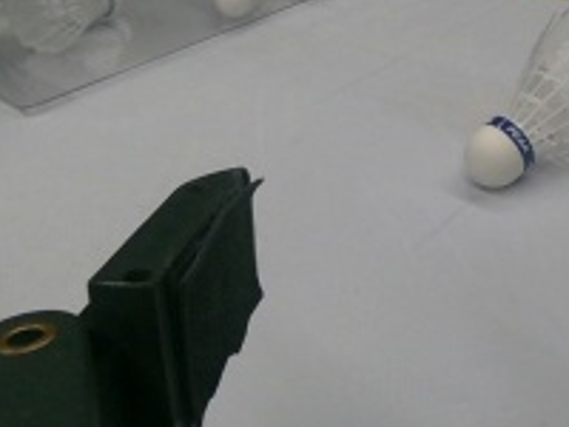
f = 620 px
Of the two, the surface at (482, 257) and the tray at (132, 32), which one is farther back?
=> the tray at (132, 32)
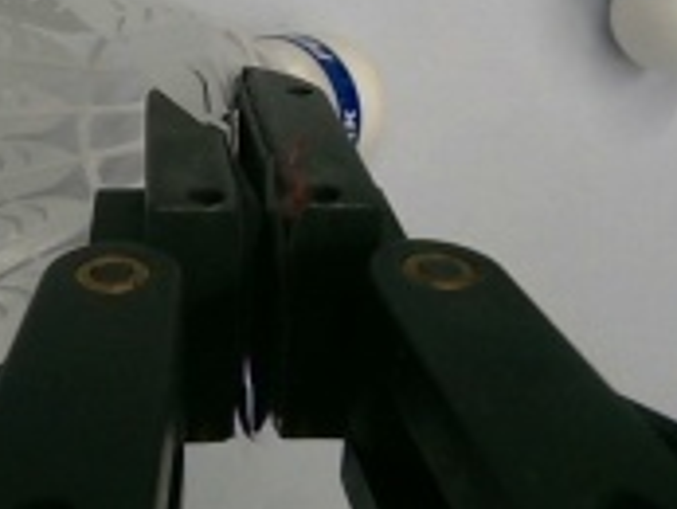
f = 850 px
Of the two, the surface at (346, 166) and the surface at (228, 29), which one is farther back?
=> the surface at (228, 29)
